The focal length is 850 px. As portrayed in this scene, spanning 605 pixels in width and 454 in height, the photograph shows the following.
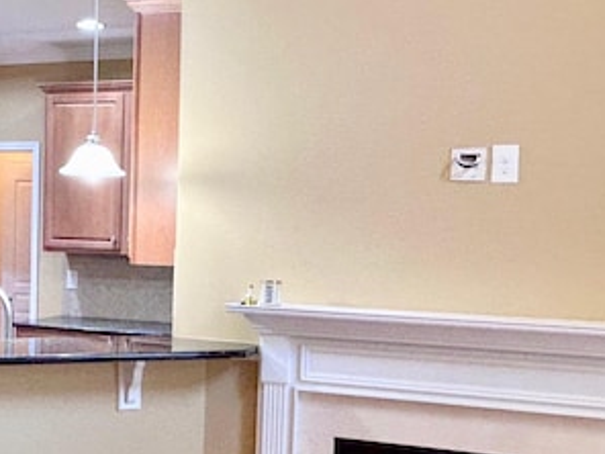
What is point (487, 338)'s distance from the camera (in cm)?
273

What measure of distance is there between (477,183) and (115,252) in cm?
256

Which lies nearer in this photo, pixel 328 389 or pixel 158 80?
pixel 328 389

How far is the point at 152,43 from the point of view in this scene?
375 cm

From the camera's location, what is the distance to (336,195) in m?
3.01

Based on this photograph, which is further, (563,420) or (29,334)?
(29,334)

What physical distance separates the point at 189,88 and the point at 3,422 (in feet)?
4.48

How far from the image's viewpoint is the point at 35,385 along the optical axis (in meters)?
2.81

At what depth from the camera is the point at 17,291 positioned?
6003 mm

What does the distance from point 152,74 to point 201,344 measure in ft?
4.52

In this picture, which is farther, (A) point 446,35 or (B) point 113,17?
(B) point 113,17

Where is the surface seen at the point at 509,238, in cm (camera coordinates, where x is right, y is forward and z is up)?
(66, 287, -4)

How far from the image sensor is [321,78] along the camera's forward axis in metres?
3.03

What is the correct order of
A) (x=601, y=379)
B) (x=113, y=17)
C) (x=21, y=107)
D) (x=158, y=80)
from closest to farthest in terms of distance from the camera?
1. (x=601, y=379)
2. (x=158, y=80)
3. (x=113, y=17)
4. (x=21, y=107)

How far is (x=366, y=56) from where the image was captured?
300 centimetres

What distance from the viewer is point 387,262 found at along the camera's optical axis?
2966 mm

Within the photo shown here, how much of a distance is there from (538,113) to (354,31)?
0.67 metres

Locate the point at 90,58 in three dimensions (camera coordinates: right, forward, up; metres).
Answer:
(-1.37, 5.44, 1.09)

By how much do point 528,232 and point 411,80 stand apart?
0.63 meters

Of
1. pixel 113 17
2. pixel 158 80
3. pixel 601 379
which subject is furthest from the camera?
pixel 113 17

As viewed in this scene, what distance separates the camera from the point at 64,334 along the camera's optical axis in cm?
471

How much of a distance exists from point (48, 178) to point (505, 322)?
319 centimetres

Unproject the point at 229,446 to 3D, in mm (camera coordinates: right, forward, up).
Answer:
(-265, 3064, -802)
